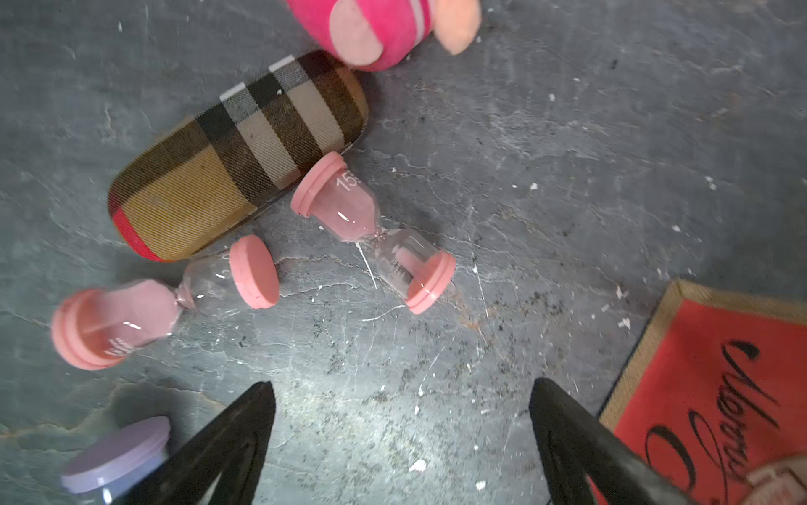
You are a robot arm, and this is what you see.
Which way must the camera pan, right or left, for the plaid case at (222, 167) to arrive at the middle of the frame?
left

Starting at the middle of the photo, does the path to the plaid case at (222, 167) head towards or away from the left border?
towards

